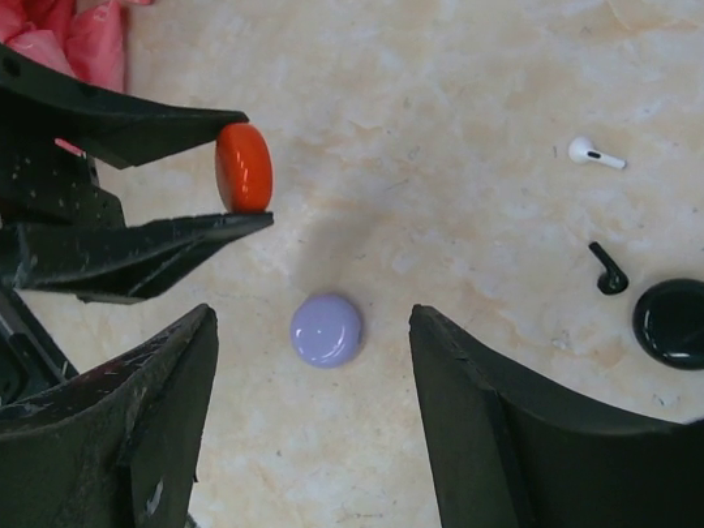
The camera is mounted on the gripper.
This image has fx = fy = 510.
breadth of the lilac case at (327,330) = 5.0 cm
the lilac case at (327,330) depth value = 33.8 cm
